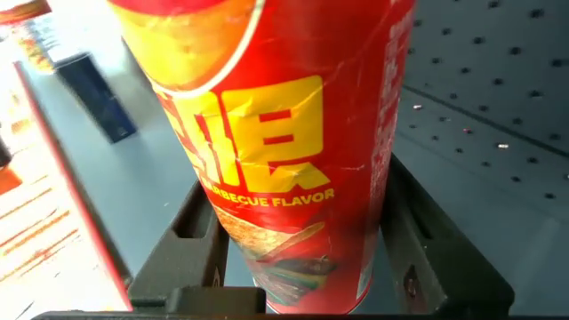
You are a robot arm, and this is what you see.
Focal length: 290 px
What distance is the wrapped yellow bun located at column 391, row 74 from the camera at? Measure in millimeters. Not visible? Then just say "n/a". n/a
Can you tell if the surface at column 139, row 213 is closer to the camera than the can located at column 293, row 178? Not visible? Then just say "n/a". no
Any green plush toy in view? no
